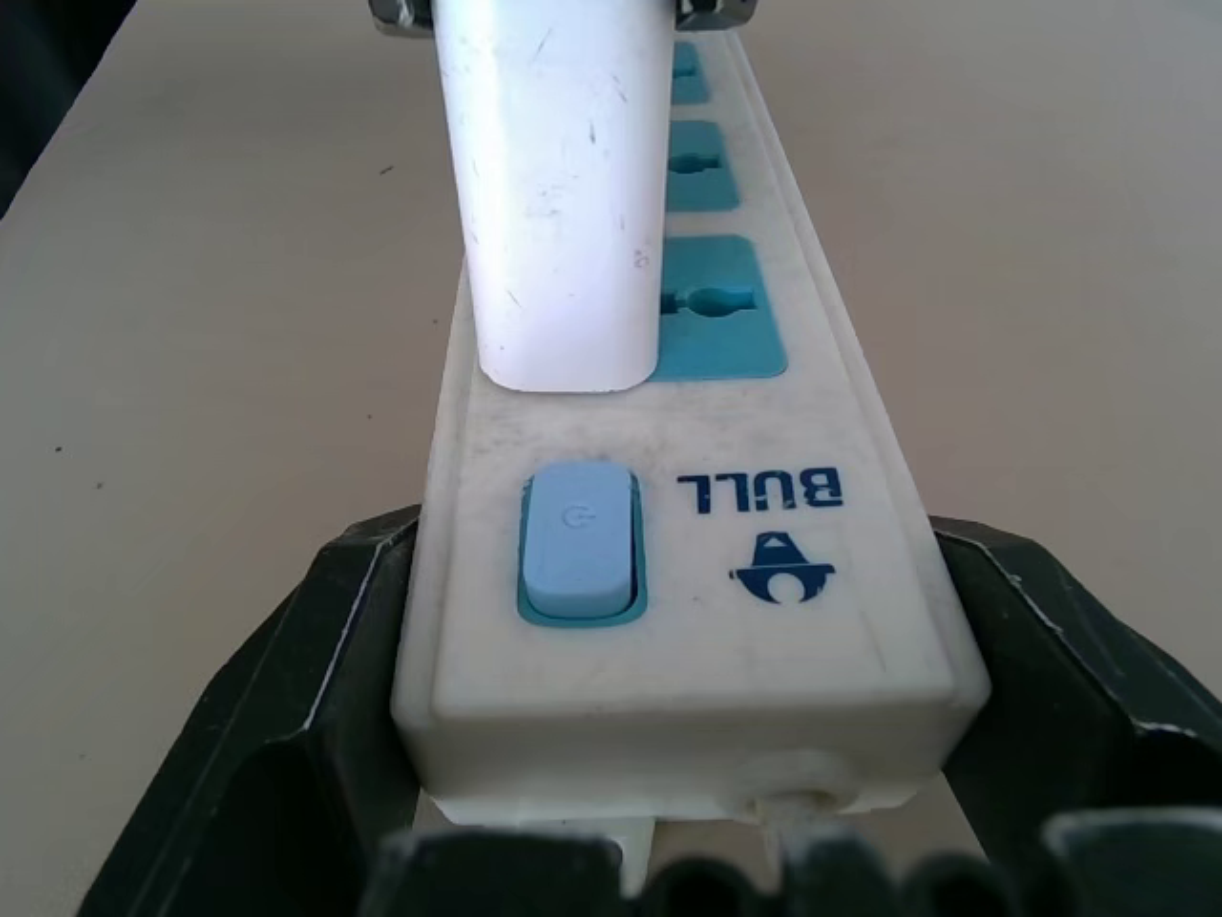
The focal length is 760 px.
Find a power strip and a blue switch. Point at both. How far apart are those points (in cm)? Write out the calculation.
Power strip: at (791, 663), depth ≈ 7.0 cm
Blue switch: at (579, 505), depth ≈ 7.9 cm
Gap across the image ≈ 2.4 cm
Depth gap = 7.9 − 7.0 = 0.9 cm
Distance = √(gap across the image² + depth gap²) = √(2.4² + 0.9²) = 2.6 cm
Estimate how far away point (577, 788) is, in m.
0.07
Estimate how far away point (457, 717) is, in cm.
6.7
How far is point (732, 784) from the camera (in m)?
0.07
